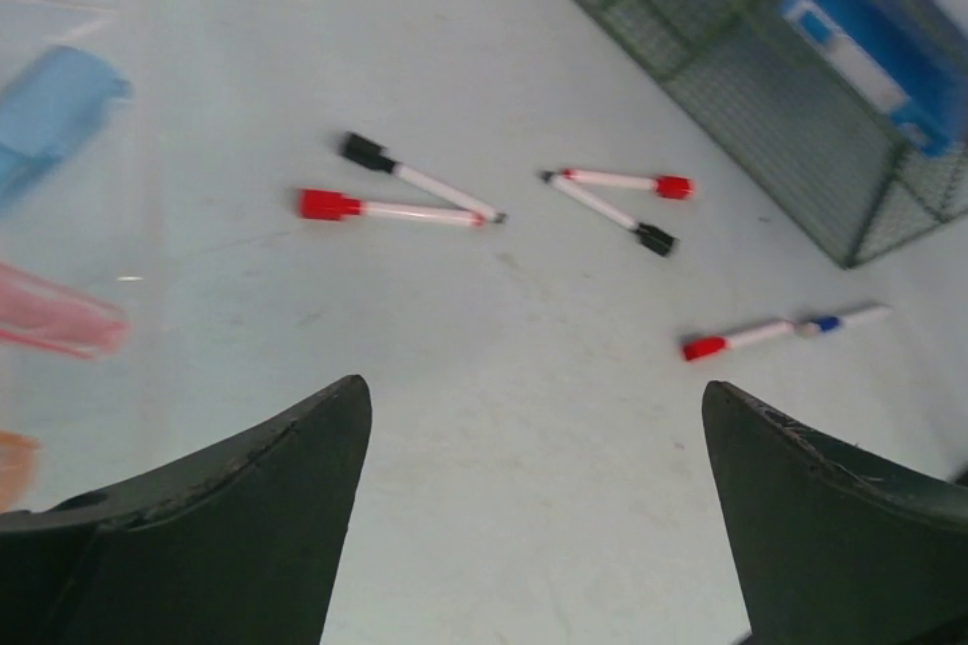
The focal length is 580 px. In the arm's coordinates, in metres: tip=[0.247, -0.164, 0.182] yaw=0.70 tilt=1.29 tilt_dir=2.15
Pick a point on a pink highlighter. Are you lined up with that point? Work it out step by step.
Pink highlighter: at (27, 312)
Spot straight below the gripper: (404, 474)
Gap right in the image ≈ -0.141 m
Gap up in the image ≈ 0.034 m
Image right, in the arm's axes = (cos(yaw), sin(yaw)) = (cos(0.70), sin(0.70)) = (0.765, 0.644)
Image up, in the arm's axes = (-sin(yaw), cos(yaw)) = (-0.644, 0.765)
Move = gap right × image right + gap up × image up = -0.141 × (0.765, 0.644) + 0.034 × (-0.644, 0.765) = (-0.130, -0.065) m
Target = tip + move = (0.247, -0.164) + (-0.130, -0.065) = (0.117, -0.229) m
Distance to move = √((-0.130)² + (-0.065)²) = 0.145 m
Lined up (within 0.02 m)? 0.145 ≥ 0.02, so no
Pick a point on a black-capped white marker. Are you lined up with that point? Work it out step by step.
Black-capped white marker: at (359, 148)
Spot straight below the gripper: (404, 474)
Gap right in the image ≈ -0.045 m
Gap up in the image ≈ 0.180 m
Image right, in the arm's axes = (cos(yaw), sin(yaw)) = (cos(0.70), sin(0.70)) = (0.765, 0.644)
Image up, in the arm's axes = (-sin(yaw), cos(yaw)) = (-0.644, 0.765)
Move = gap right × image right + gap up × image up = -0.045 × (0.765, 0.644) + 0.180 × (-0.644, 0.765) = (-0.150, 0.109) m
Target = tip + move = (0.247, -0.164) + (-0.150, 0.109) = (0.097, -0.055) m
Distance to move = √((-0.150)² + 0.109²) = 0.185 m
Lined up (within 0.02 m)? 0.185 ≥ 0.02, so no
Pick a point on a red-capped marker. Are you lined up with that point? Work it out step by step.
Red-capped marker: at (324, 204)
Spot straight below the gripper: (404, 474)
Gap right in the image ≈ -0.058 m
Gap up in the image ≈ 0.141 m
Image right, in the arm's axes = (cos(yaw), sin(yaw)) = (cos(0.70), sin(0.70)) = (0.765, 0.644)
Image up, in the arm's axes = (-sin(yaw), cos(yaw)) = (-0.644, 0.765)
Move = gap right × image right + gap up × image up = -0.058 × (0.765, 0.644) + 0.141 × (-0.644, 0.765) = (-0.135, 0.071) m
Target = tip + move = (0.247, -0.164) + (-0.135, 0.071) = (0.112, -0.093) m
Distance to move = √((-0.135)² + 0.071²) = 0.153 m
Lined up (within 0.02 m)? 0.153 ≥ 0.02, so no
